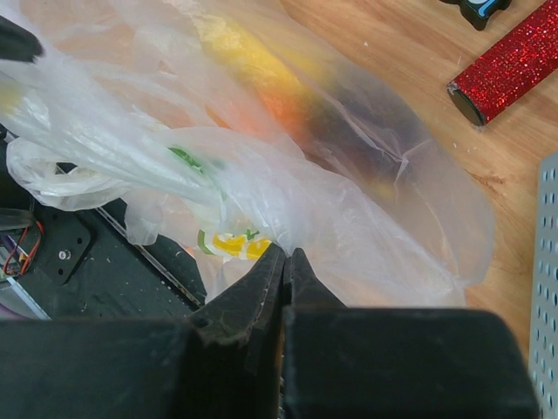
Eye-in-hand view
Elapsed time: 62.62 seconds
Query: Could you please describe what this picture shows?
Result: A dark gripper is at a translucent plastic bag with colourful contents on a wooden surface, near a sparkly red roll and a perforated grey object.
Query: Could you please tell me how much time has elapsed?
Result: The elapsed time is 62.62 seconds.
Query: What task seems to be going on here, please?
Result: Handling a plastic bag
Query: How far are the bag at (344, 201) and the point at (250, 56) from each other? In cm, please.
Result: 17.1 centimeters
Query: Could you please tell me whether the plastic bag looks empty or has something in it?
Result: Has something in it
